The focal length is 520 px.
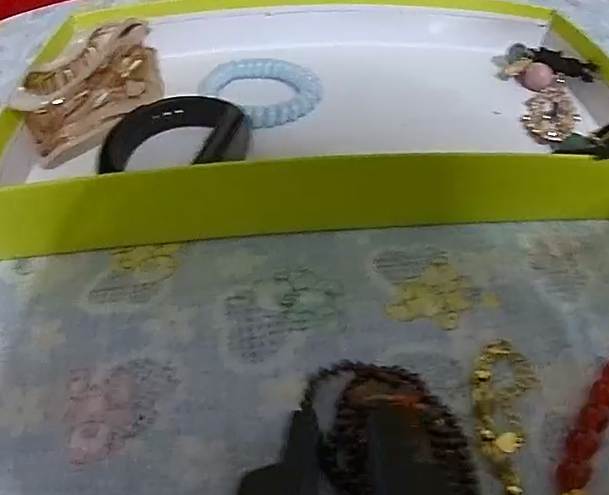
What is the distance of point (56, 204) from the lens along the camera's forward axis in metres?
0.153

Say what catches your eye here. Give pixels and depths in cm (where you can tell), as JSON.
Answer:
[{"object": "black bangle", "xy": [177, 128]}, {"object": "lime tray", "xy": [328, 204], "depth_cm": 16.6}, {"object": "red bead bracelet", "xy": [587, 427]}, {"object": "blue spiral tie", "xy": [260, 90]}, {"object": "dark bead bracelet", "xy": [430, 427]}, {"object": "gold chain", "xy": [493, 395]}]

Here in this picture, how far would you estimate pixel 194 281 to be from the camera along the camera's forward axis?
0.161 m

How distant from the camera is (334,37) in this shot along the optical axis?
0.272m

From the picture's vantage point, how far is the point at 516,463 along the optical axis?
0.119 metres

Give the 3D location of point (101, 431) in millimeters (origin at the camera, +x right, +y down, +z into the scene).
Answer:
(-55, 48, 126)

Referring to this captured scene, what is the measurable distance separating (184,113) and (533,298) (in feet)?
0.495

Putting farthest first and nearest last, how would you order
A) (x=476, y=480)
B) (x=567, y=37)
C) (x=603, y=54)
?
(x=567, y=37) > (x=603, y=54) > (x=476, y=480)

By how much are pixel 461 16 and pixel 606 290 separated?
0.182m

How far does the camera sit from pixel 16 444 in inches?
4.78

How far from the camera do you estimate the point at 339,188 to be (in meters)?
0.161

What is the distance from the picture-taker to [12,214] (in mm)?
153

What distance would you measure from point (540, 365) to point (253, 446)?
0.282 feet

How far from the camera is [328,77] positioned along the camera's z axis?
248 mm

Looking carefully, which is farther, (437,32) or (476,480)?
(437,32)

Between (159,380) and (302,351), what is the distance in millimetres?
41

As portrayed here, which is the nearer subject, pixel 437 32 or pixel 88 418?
pixel 88 418

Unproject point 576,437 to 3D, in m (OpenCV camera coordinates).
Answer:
(0.073, 0.050, 0.119)
